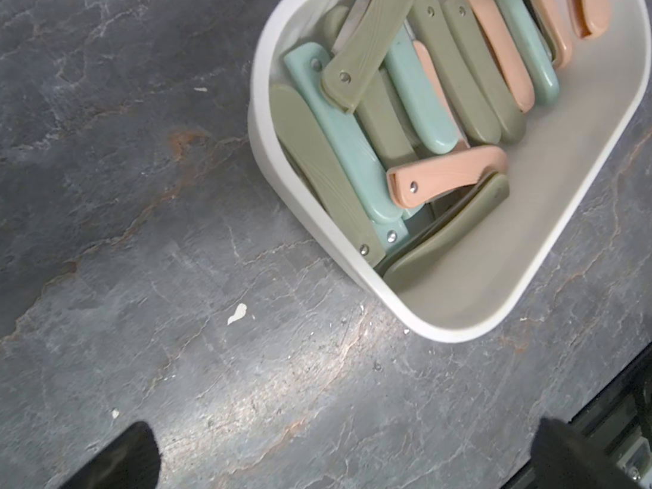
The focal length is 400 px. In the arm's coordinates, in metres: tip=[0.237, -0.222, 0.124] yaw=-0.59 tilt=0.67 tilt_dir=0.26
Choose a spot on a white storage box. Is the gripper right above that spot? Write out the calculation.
White storage box: pixel (596, 79)
Spot straight below the gripper: (234, 324)
Gap right in the image ≈ 0.233 m
Gap up in the image ≈ 0.137 m
Image right, in the arm's axes = (cos(yaw), sin(yaw)) = (cos(-0.59), sin(-0.59)) = (0.831, -0.556)
Image up, in the arm's axes = (-sin(yaw), cos(yaw)) = (0.556, 0.831)
Move = gap right · image right + gap up · image up = 0.233 · (0.831, -0.556) + 0.137 · (0.556, 0.831) = (0.270, -0.016) m
Goal = tip + move = (0.237, -0.222) + (0.270, -0.016) = (0.507, -0.238) m
Length of the move = √(0.270² + (-0.016)²) = 0.270 m
Lined up (within 0.02 m)? 0.270 ≥ 0.02, so no
